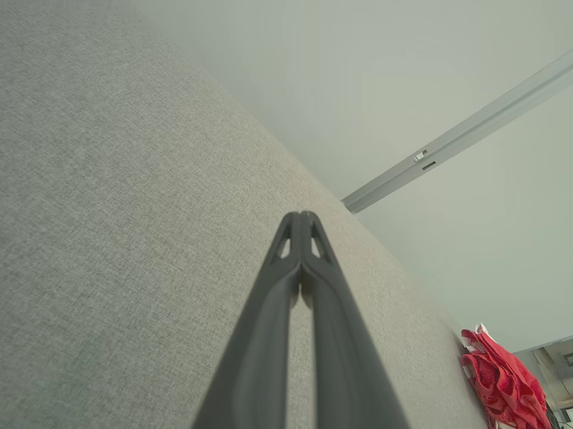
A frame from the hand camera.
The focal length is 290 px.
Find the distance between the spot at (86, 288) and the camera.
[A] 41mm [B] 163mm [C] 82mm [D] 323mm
B

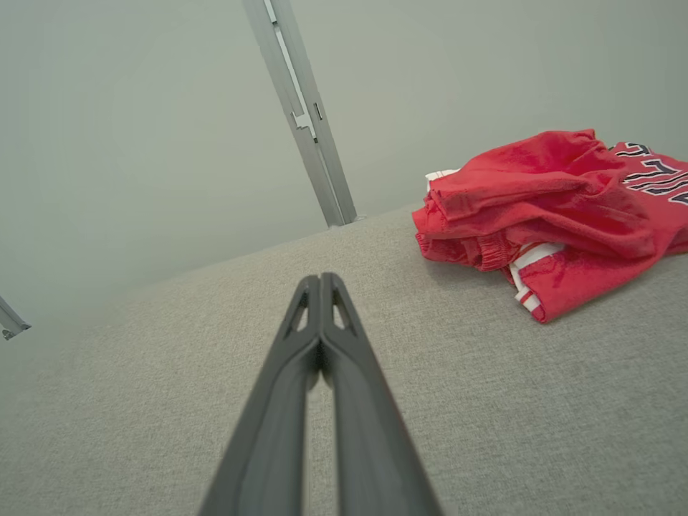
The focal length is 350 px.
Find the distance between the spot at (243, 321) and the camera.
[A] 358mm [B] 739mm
A

